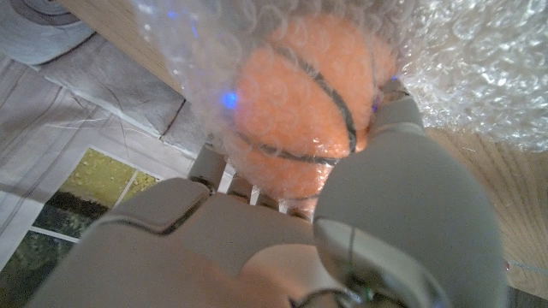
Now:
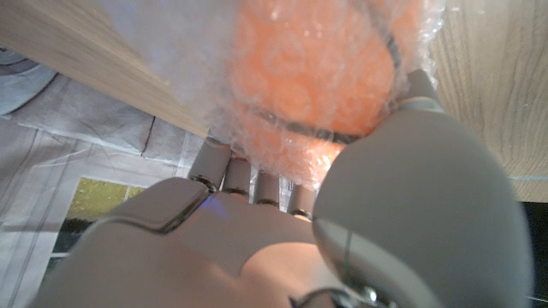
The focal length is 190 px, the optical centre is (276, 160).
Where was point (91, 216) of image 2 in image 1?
[86, 195]
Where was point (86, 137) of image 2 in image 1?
[107, 105]
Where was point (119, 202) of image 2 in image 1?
[121, 186]
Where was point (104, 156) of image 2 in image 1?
[119, 129]
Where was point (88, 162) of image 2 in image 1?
[101, 133]
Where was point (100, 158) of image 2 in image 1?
[115, 131]
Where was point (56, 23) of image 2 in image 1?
out of view
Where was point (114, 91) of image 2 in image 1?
[141, 58]
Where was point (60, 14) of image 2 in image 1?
out of view
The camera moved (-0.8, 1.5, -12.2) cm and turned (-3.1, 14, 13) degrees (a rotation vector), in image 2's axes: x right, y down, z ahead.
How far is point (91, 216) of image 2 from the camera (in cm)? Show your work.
In image 1: (86, 195)
Lens distortion: small
With the camera's turn undone = (86, 195) rotated by (3.1, -14, -13) degrees = (-16, 257)
Disparity in x = -16 - 91 = -107 px
Pixels from centre = -16 - 276 = -292 px
Depth = (focal length * move right - pixels from centre * move ahead) / disparity = (190 * (-0.8) - (-292) * (-12.2)) / (-107) = (-152 - 3562.4) / (-107) = -3714.4 / (-107) = 34.7 cm
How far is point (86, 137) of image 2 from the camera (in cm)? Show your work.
In image 1: (107, 105)
Lens distortion: small
With the camera's turn undone = (107, 105) rotated by (3.1, -14, -13) degrees = (-20, 133)
Disparity in x = -20 - 86 = -106 px
Pixels from centre = -20 - 276 = -296 px
Depth = (focal length * move right - pixels from centre * move ahead) / disparity = (190 * (-0.8) - (-296) * (-12.2)) / (-106) = (-152 - 3611.2) / (-106) = -3763.2 / (-106) = 35.5 cm
